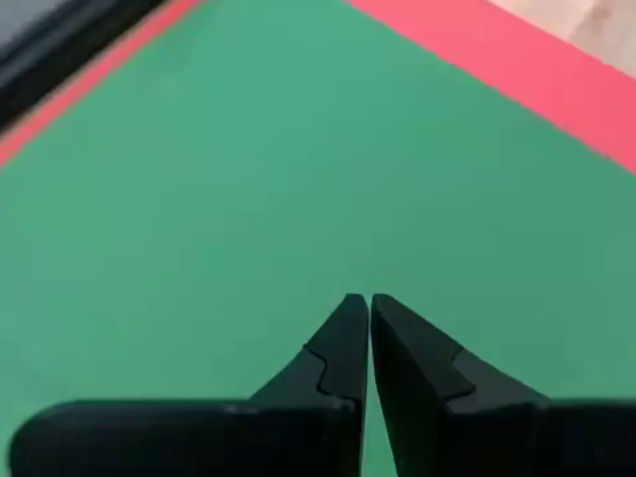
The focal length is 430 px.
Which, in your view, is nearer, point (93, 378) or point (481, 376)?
point (481, 376)

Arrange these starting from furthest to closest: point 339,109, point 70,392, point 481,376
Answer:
point 339,109 > point 70,392 > point 481,376

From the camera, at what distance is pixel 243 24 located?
24.6 cm

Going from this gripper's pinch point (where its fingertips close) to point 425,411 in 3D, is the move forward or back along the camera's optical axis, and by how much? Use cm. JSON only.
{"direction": "back", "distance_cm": 4.5}

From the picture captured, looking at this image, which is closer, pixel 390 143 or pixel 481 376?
pixel 481 376

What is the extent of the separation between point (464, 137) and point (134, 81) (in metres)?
0.177

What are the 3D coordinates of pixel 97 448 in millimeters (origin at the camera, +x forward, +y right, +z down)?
(35, -18, 17)

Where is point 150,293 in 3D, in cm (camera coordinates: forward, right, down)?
(19.2, -7.4, 2.4)

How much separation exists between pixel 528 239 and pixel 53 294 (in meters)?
0.219

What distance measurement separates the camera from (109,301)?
19.0cm

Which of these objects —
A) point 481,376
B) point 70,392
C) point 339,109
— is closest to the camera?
point 481,376

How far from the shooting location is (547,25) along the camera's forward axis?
249 mm

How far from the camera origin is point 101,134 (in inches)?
8.62

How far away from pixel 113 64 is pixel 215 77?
0.183 feet

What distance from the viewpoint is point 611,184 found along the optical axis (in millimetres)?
213

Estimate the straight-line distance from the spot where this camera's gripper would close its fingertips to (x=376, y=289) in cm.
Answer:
8.6

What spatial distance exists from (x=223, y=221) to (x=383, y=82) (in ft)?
0.378

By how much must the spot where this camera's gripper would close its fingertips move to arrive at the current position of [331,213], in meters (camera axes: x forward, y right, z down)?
(0.097, -0.007, -0.032)

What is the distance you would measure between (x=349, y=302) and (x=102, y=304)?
137 millimetres

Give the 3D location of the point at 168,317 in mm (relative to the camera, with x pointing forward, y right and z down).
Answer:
(188, -65, 34)

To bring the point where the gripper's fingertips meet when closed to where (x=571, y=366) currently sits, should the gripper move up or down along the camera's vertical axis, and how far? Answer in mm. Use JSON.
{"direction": "down", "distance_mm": 36}

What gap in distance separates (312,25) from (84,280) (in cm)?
18.1

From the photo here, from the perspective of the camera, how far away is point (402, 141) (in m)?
0.220

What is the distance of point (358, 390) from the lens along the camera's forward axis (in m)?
0.060

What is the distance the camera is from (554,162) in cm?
21.7

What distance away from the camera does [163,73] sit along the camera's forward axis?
0.233 metres
